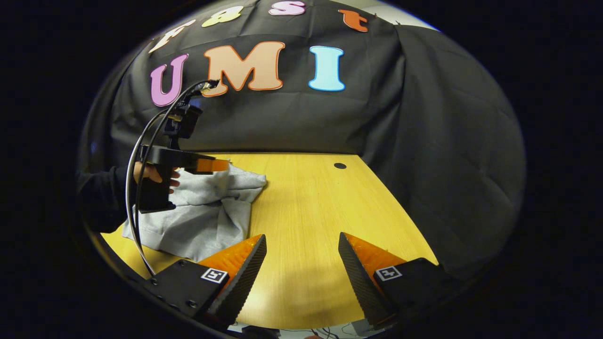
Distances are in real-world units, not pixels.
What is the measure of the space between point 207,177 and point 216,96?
1.480ft

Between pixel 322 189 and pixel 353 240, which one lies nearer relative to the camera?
pixel 353 240

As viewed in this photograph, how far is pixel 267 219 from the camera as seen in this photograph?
348mm

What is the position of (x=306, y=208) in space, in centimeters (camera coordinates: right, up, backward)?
(1.2, -10.7, -39.1)

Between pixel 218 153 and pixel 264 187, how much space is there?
1.398ft

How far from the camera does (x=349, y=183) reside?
507mm

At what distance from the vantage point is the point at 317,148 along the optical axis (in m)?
0.730

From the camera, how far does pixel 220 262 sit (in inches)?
3.14

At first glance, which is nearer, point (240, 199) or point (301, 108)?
point (240, 199)

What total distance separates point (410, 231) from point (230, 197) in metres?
0.498

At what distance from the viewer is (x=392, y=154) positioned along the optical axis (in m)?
0.776

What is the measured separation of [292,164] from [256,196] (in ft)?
0.838

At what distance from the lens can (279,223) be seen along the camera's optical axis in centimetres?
33.9

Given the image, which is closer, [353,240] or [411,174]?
[353,240]

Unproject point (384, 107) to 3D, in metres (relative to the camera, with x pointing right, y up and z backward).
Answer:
(0.430, 0.390, -0.637)

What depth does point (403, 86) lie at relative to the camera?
58.3 cm

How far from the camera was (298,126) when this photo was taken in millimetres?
660

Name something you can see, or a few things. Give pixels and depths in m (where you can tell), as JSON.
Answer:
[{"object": "sweatshirt", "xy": [207, 211], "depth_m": 0.327}, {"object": "black cable", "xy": [146, 153]}]
